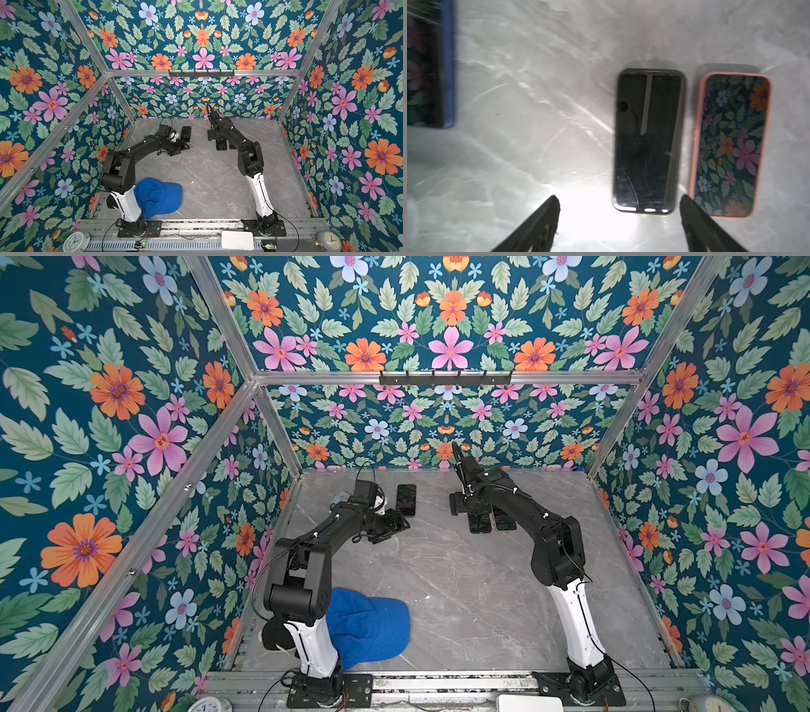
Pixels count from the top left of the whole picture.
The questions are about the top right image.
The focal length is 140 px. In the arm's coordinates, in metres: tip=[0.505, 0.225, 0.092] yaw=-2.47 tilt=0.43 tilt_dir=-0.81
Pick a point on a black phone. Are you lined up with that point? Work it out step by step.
Black phone: at (647, 139)
Spot straight below the gripper: (618, 167)
Error right in the image ≈ 0.033 m
Error up in the image ≈ 0.030 m
Image right, in the arm's axes = (cos(yaw), sin(yaw)) = (cos(-2.47), sin(-2.47)) = (-0.783, -0.622)
Image up, in the arm's axes = (-sin(yaw), cos(yaw)) = (0.622, -0.783)
Move = error right * image right + error up * image up = 0.033 * (-0.783, -0.622) + 0.030 * (0.622, -0.783) = (-0.007, -0.044) m
New position = tip + move = (0.505, 0.225) + (-0.007, -0.044) = (0.498, 0.181) m
Distance to move = sqrt((-0.007)^2 + (-0.044)^2) = 0.045 m
Lined up (within 0.02 m)? 0.045 >= 0.02, so no
